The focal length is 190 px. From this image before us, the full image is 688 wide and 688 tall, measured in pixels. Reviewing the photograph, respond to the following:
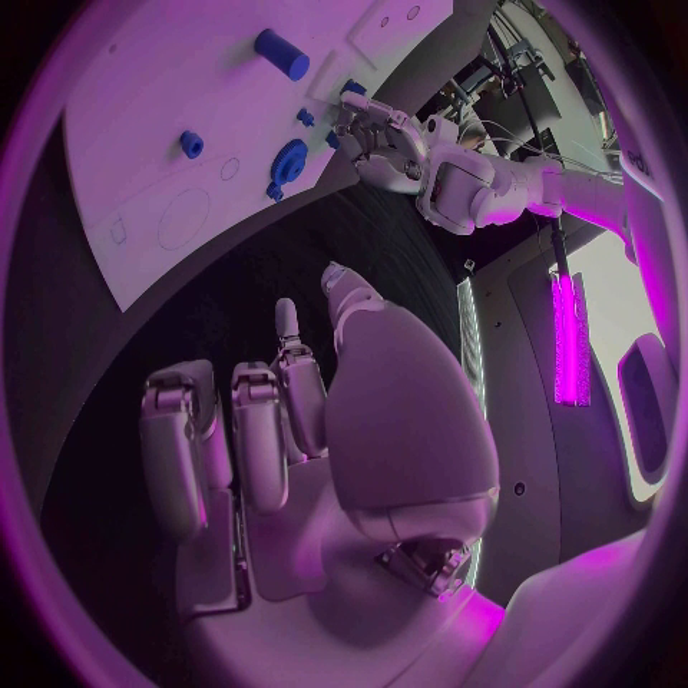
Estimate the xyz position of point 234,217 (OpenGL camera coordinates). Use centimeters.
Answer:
(-14.7, 14.2, -22.6)

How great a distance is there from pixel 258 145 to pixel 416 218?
238.8cm

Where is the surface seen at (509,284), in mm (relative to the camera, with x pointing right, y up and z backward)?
(1977, 549, -1683)

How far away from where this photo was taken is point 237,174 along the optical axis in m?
0.168

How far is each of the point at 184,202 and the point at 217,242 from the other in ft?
0.526

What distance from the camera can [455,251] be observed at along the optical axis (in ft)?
6.945

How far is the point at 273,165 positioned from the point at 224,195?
7.5 centimetres

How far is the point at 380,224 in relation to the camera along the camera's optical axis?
1324mm

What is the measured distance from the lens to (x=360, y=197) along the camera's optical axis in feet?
3.934

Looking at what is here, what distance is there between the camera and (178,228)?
146 mm

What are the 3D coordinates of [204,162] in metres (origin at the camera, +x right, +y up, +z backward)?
(-0.121, 0.130, -0.119)

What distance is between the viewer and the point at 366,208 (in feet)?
4.000

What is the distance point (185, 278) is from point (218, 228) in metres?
0.099

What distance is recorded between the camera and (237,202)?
0.208m

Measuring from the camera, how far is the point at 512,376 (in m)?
1.264

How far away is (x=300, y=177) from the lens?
0.972 ft
